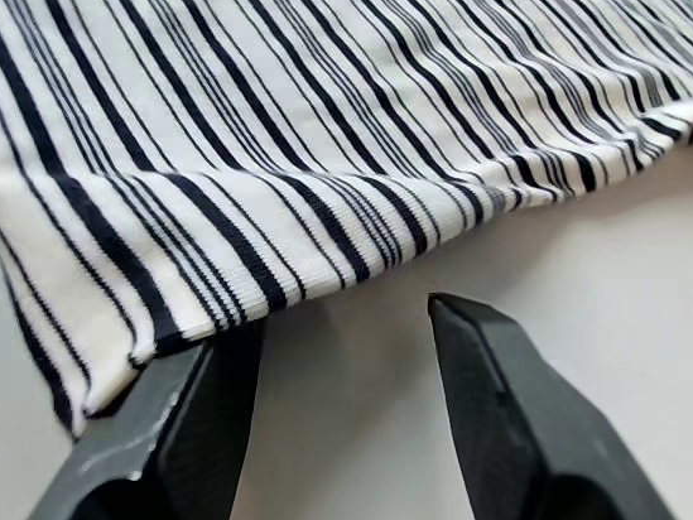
**Question:** nearer the camera? the point at (626, 131) or the point at (371, 270)
**Answer:** the point at (371, 270)

**Question:** Depth of the point at (312, 480) from the viewer?
**Answer:** 8.7 cm

**Question:** Depth of the point at (245, 34) from the viewer?
**Answer:** 12.6 cm

**Question:** What depth does the camera see the point at (298, 8) at?
**Answer:** 13.6 cm

